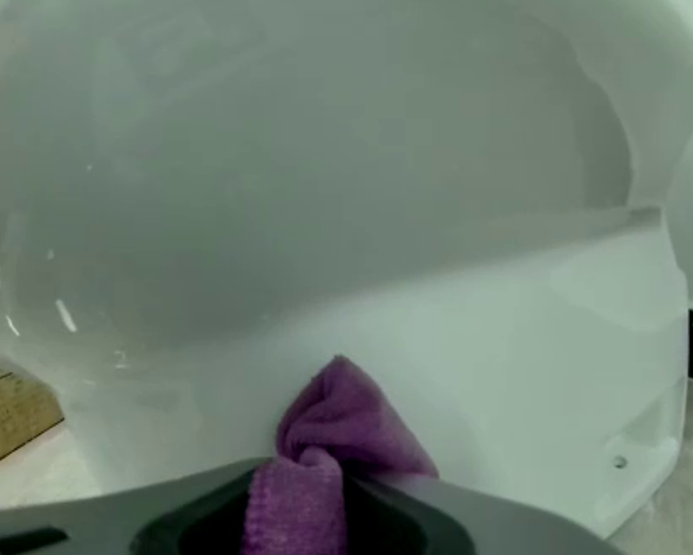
Where in the image do you see the purple cloth, and how far from the camera (in cm)?
Answer: <323, 459>, 8.2 cm
Point to the tape.
Answer: I can't tell, because I don't see any tape.
